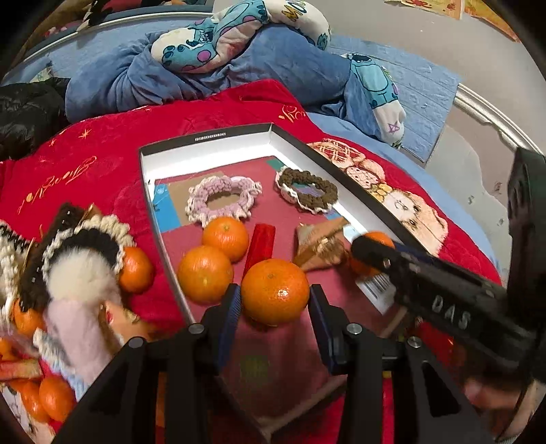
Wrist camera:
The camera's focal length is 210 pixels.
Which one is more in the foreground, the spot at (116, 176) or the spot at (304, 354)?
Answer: the spot at (304, 354)
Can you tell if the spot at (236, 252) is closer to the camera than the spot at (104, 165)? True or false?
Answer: true
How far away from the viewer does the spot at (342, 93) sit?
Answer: about 53.8 centimetres
